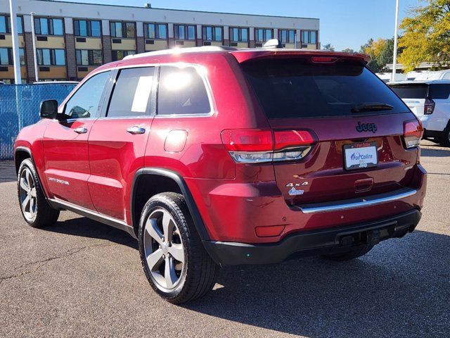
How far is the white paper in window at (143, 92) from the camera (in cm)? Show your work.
Opposite edges: (146, 76), (137, 112)
Physical span ≈ 30.8 cm
Span in the image = √((146 − 137)² + (112 − 76)²) = 37 px
Focal length ≈ 490 px
Distance = focal length × physical span ÷ span in the image = 490 × 30.8 ÷ 37 = 407.9 cm
